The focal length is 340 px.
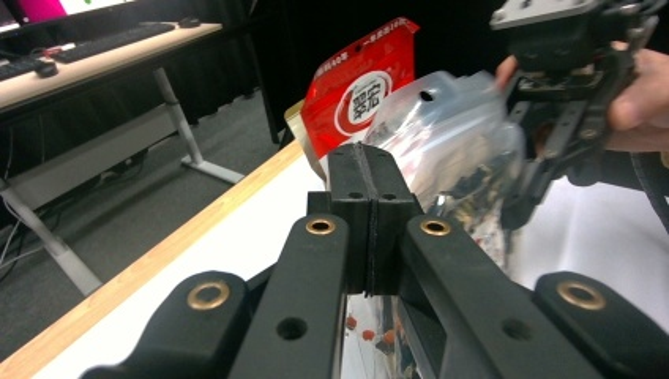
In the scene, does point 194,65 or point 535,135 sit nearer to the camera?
point 535,135

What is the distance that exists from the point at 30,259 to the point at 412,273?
200.0 cm

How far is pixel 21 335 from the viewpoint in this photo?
3.956 feet

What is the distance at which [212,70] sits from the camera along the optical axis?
2387mm

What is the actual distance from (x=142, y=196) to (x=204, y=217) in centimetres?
147.8

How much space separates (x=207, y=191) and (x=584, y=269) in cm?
167.1

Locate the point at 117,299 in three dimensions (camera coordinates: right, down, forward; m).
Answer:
(-0.278, 0.140, 0.434)

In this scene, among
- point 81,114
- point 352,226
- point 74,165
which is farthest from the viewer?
point 81,114

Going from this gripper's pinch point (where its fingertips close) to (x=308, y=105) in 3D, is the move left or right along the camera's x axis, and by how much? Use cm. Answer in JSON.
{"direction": "left", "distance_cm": 3.0}

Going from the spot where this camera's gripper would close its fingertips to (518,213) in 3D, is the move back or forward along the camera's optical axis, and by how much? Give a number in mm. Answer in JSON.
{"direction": "forward", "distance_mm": 89}

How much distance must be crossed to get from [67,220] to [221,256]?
5.700 ft

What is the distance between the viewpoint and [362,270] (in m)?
0.094

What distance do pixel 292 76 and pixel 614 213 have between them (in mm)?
1288

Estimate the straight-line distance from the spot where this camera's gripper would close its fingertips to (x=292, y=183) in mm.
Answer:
451

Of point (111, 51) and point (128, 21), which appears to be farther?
point (128, 21)

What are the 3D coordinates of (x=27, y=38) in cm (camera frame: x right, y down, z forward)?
(-137.4, -67.6, 152.5)

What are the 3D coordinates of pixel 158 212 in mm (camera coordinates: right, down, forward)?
(-859, 110, 1664)

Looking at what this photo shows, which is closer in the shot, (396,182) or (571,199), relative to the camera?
(396,182)

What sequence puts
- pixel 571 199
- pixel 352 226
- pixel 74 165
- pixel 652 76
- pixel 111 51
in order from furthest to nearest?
pixel 74 165 > pixel 111 51 > pixel 571 199 > pixel 652 76 > pixel 352 226

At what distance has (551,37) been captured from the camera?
0.214m

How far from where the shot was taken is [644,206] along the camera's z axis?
409 mm

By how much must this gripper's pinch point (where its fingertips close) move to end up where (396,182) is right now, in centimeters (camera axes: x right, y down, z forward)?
(1.3, 0.3, -1.2)

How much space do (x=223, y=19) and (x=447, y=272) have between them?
1.681m

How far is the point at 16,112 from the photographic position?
2.900 ft

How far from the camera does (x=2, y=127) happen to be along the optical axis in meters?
0.869

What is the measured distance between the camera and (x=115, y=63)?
1.067m

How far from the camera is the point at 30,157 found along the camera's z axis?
1.515 m
